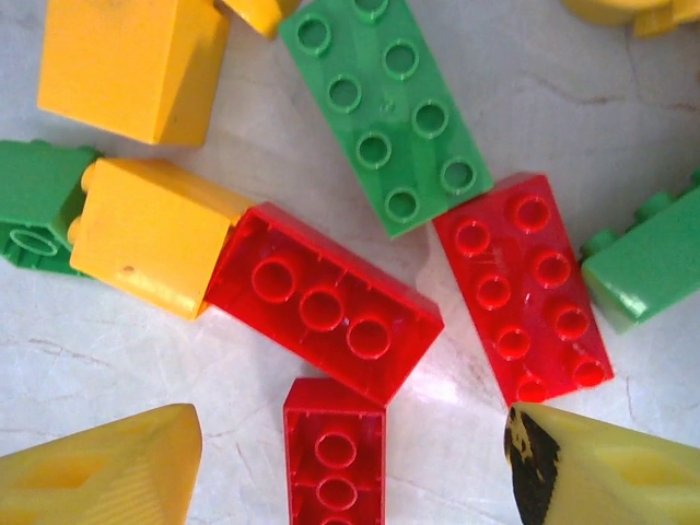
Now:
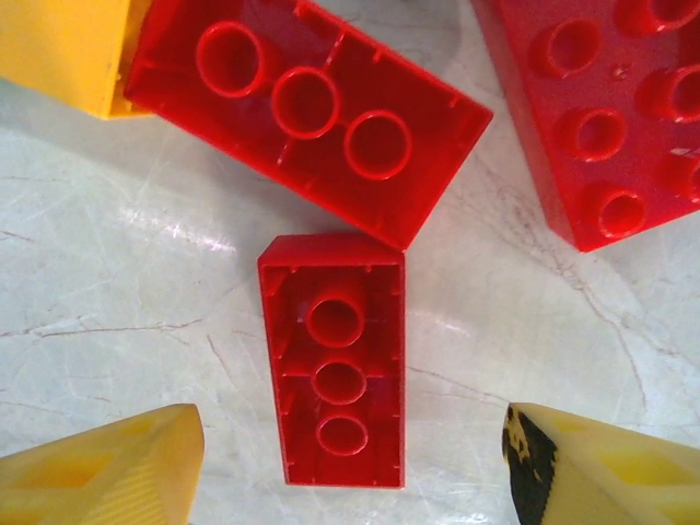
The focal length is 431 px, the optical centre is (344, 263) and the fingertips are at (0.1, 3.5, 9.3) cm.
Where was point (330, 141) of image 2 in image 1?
[337, 331]
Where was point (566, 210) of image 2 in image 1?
[496, 383]
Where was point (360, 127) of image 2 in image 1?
[357, 326]
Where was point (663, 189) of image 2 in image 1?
[559, 375]
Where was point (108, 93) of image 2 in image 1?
[197, 304]
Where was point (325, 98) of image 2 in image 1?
[334, 307]
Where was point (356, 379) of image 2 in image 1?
[350, 492]
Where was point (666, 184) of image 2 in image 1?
[561, 372]
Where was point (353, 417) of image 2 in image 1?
[346, 519]
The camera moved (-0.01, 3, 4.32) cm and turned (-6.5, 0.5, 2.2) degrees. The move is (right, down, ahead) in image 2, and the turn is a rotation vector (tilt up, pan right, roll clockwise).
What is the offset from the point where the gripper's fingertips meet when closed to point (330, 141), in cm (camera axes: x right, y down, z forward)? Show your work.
Match in image 1: (337, 331)
Lens distortion: small
Without the rotation = (337, 331) rotated by (6.5, -0.5, -2.2) degrees = (335, 282)
Parallax in y = 282 − 141 = 141 px
Pixels from centre = 282 − 263 = 19 px
Depth = (focal length × move down − pixels from centre × move ahead) / parallax = (431 × 3 − 19 × 4.32) / 141 = (1293 − 82.08) / 141 = 1210.92 / 141 = 8.6 cm
Right of the camera = (x − centre x) × depth / focal length = (330 − 344) × 8.6 / 431 = -0.3 cm
Down from the camera = (y − centre y) × depth / focal length = (141 − 263) × 8.6 / 431 = -2.4 cm
From the fingertips = (right, down, depth) − fingertips = (-0.3, -2.4, 8.6) − (0.1, 3.5, 9.3) = (-0.4, -5.9, -0.7) cm
If I closed now, would that point be between the fingertips? no
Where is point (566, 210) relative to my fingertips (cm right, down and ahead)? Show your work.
Match in image 1: (496, 383)
Lens distortion: small
Without the rotation = (496, 383) rotated by (6.5, -0.5, -2.2) degrees = (492, 326)
Parallax in y = 326 − 210 = 116 px
Pixels from centre = 326 − 263 = 63 px
Depth = (focal length × move down − pixels from centre × move ahead) / parallax = (431 × 3 − 63 × 4.32) / 116 = (1293 − 272.16) / 116 = 1020.84 / 116 = 8.8 cm
Right of the camera = (x − centre x) × depth / focal length = (566 − 344) × 8.8 / 431 = 4.5 cm
Down from the camera = (y − centre y) × depth / focal length = (210 − 263) × 8.8 / 431 = -1.1 cm
From the fingertips = (right, down, depth) − fingertips = (4.5, -1.1, 8.8) − (0.1, 3.5, 9.3) = (4.4, -4.6, -0.5) cm
If I closed now, would that point be between the fingertips? no
